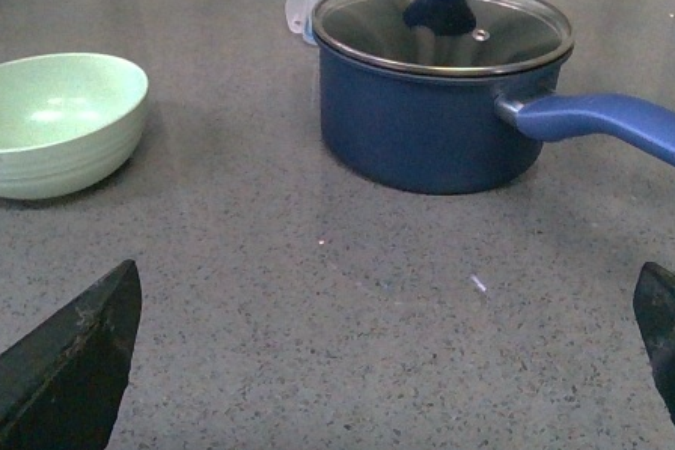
the green bowl at (35, 122) depth estimate: 433 millimetres
the green bowl at (35, 122) lateral offset: 221 millimetres to the left
